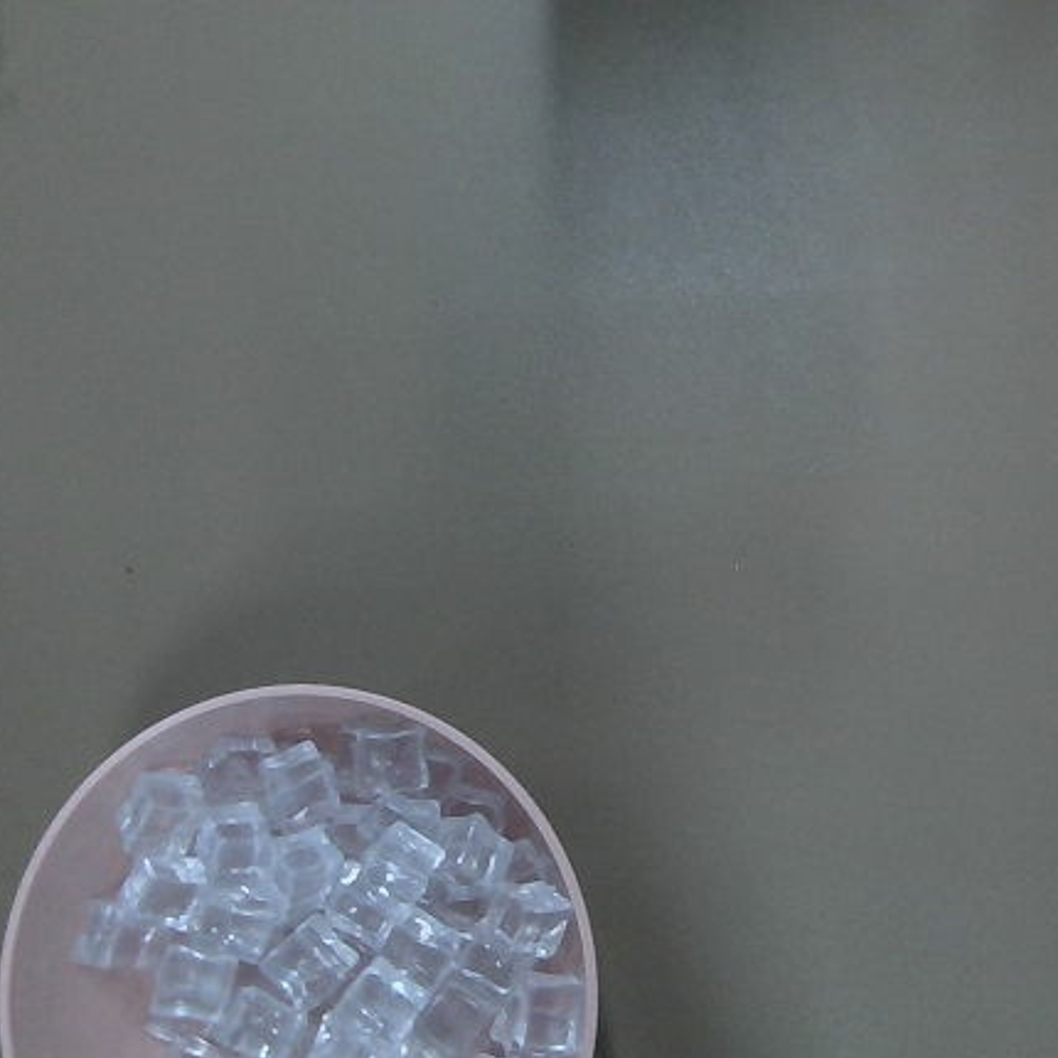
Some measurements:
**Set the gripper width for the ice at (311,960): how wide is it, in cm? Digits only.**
2.9

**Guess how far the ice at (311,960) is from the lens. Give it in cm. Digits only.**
40.0

